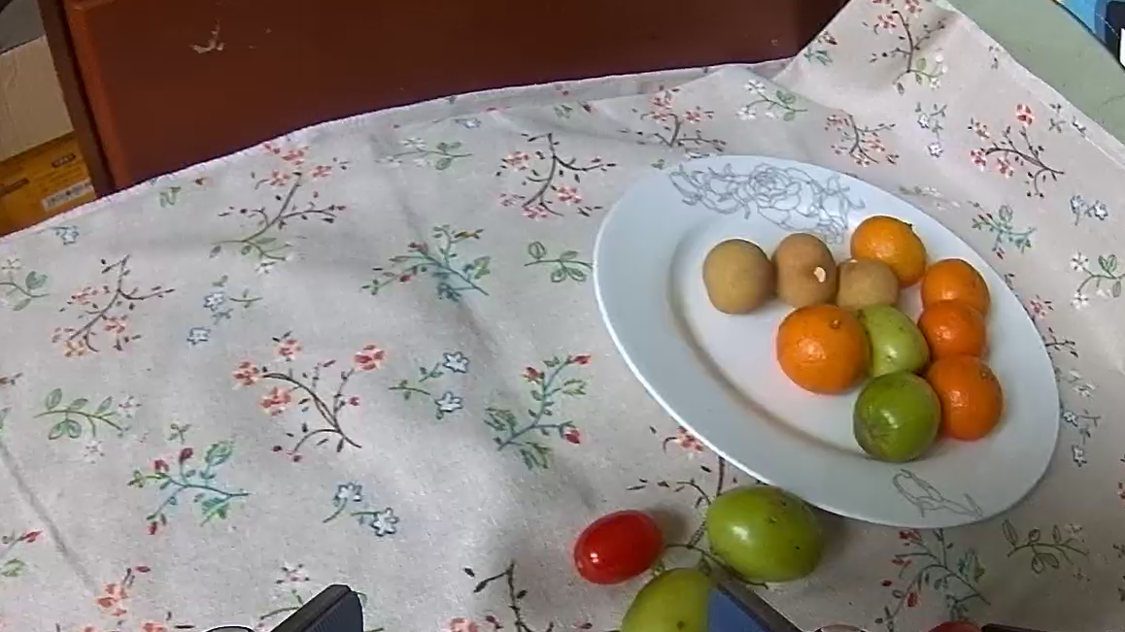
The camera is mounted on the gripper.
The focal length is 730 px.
Which way, up or down in the image, would the red cherry tomato near column 617, row 547 have to slide to end up at the white plate near column 633, row 257? Answer in JSON.

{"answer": "up"}

Is the red cherry tomato near column 617, row 547 narrow enough to fit in the gripper, which opens to 1 cm? Answer in JSON.

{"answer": false}

